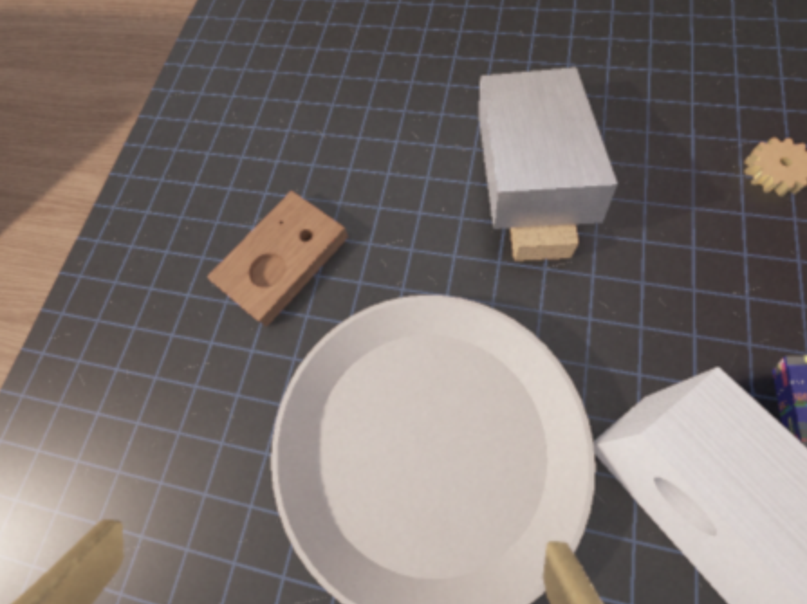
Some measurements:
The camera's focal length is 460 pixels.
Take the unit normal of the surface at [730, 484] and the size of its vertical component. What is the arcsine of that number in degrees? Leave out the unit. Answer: 90
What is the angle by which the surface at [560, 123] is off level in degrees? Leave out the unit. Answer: 12
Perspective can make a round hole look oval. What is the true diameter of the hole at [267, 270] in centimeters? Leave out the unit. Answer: 3.6
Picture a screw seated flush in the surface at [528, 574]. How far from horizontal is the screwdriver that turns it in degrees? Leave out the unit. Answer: 49
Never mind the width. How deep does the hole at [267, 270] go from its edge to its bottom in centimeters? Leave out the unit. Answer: 0.9
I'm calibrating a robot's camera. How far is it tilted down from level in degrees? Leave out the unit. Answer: 69
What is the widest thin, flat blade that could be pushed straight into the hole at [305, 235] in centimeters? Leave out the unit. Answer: 1.4
